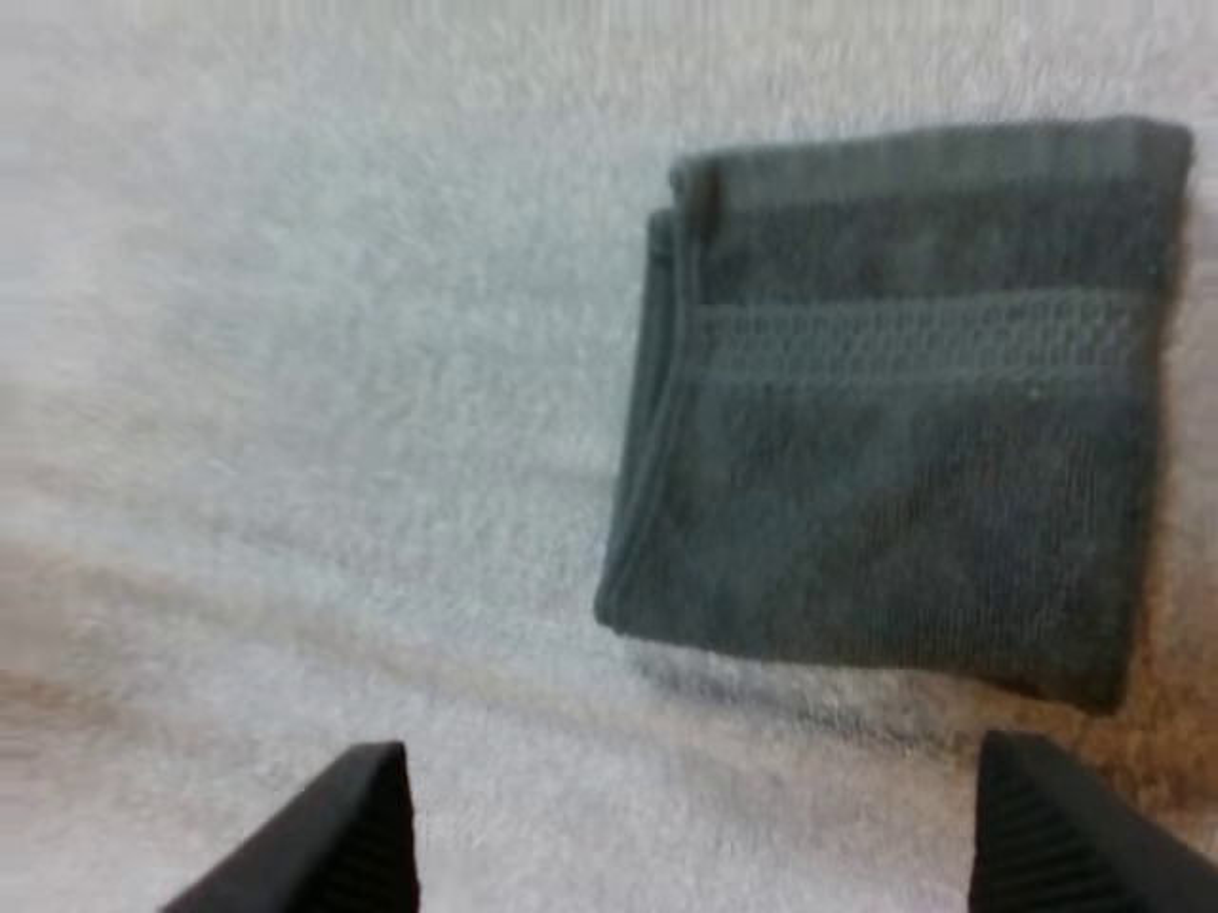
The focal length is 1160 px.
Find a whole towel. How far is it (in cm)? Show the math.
Position in the image: (889, 455)
Edge pixels: (859, 664), (934, 129)
Apparent size = sqrt((934 - 859)^2 + (664 - 129)^2) = 540 px
Actual size ≈ 14.0 cm
Depth = focal length * actual size / apparent size = 1160 * 14.0 / 540 = 30.1 cm
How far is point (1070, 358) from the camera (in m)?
0.277
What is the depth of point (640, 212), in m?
0.339
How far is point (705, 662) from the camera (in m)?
0.308
